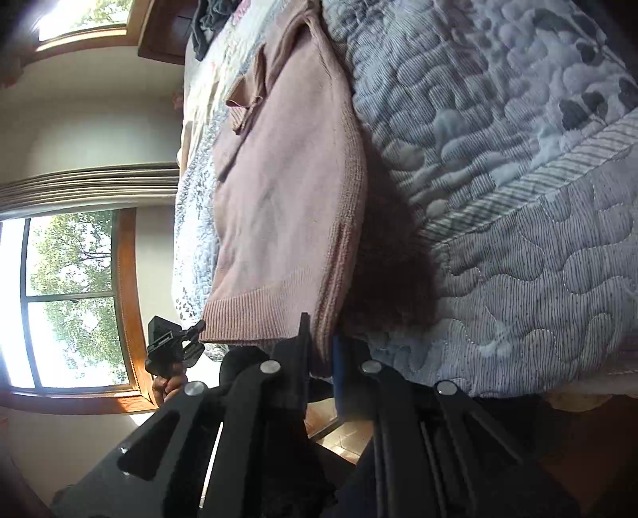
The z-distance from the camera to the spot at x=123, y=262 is 134.4 cm.
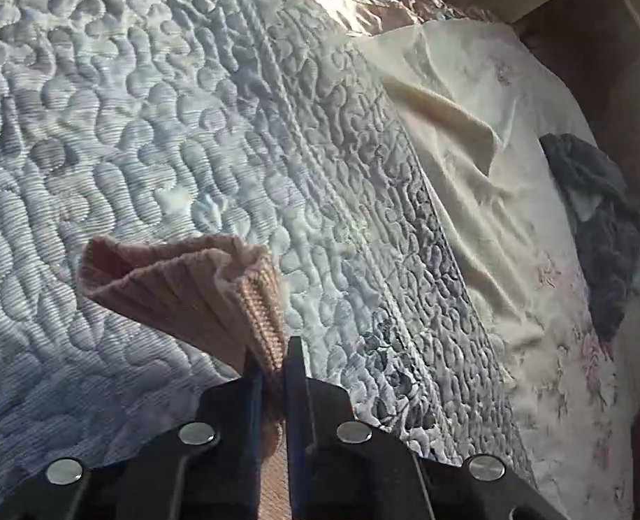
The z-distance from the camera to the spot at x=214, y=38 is 29.0 cm.
